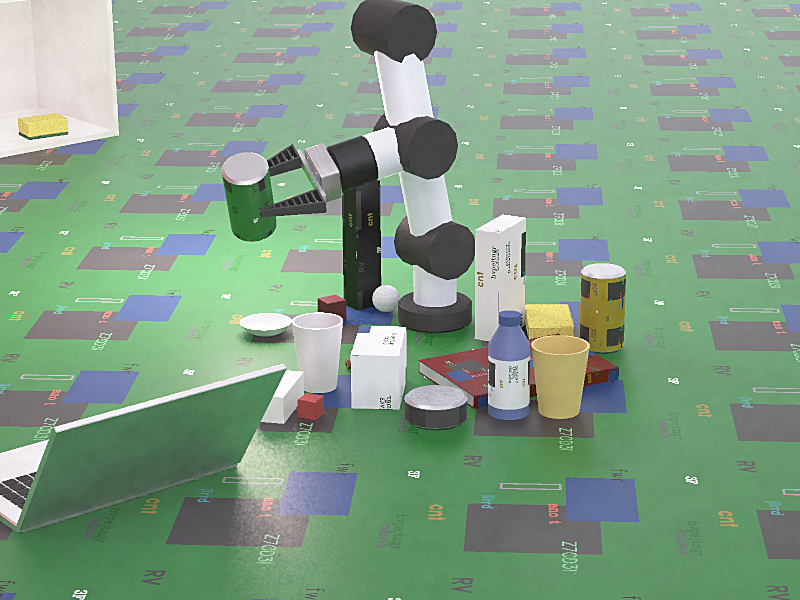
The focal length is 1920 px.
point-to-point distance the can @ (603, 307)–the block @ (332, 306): 0.43 m
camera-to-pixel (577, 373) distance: 2.58 m
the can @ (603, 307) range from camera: 2.81 m
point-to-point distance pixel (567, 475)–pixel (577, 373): 0.20 m
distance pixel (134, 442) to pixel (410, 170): 0.70 m
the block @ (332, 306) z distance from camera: 2.97 m
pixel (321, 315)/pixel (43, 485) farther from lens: Pixel (321, 315)
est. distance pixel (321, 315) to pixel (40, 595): 0.73 m
